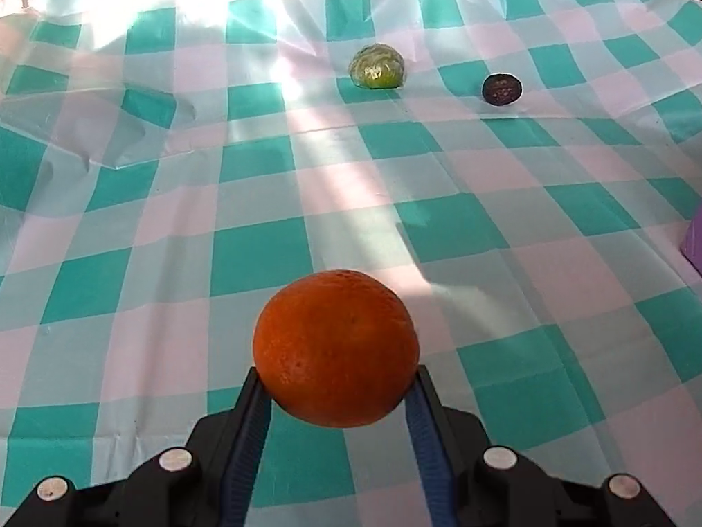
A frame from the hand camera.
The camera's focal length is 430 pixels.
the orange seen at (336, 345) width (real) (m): 0.041
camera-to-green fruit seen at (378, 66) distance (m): 0.394
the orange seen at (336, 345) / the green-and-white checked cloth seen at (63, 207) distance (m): 0.300
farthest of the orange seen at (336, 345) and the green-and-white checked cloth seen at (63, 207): green-and-white checked cloth
